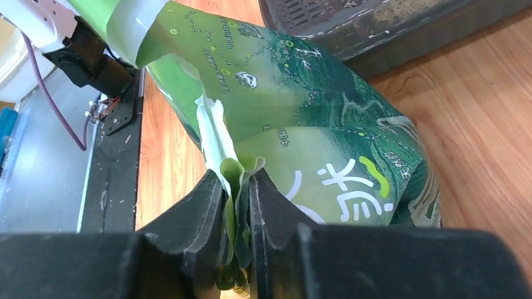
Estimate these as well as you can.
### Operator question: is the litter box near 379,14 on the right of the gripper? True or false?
True

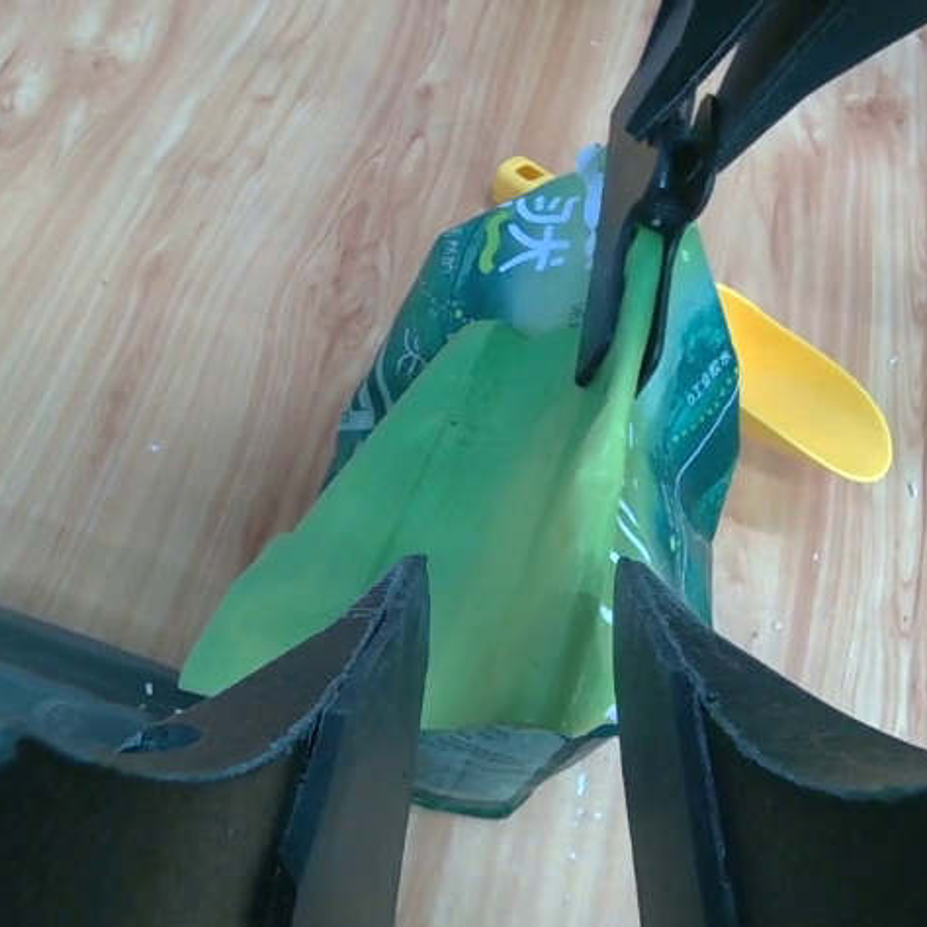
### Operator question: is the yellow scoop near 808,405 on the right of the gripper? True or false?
True

